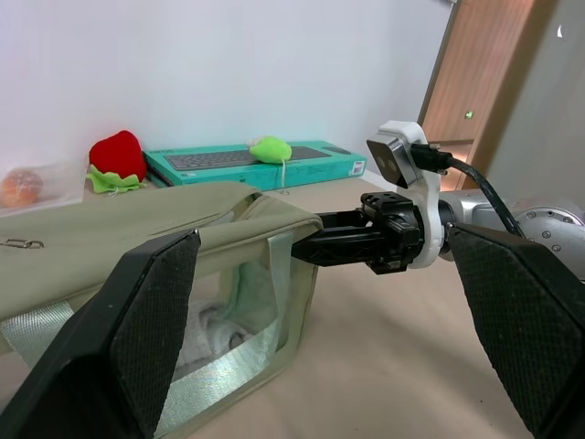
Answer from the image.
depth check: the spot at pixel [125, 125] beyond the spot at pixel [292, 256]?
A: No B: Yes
B
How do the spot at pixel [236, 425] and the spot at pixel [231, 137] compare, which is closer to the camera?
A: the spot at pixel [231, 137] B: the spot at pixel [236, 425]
B
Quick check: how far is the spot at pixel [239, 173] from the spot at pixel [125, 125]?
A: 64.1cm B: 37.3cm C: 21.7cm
C
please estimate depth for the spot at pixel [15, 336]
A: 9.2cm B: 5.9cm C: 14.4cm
C
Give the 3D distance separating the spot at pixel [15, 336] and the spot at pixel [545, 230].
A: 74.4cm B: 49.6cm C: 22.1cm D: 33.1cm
D
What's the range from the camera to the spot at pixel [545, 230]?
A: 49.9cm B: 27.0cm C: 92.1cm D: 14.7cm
B
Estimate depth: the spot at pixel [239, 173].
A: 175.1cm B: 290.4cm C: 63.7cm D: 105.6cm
C
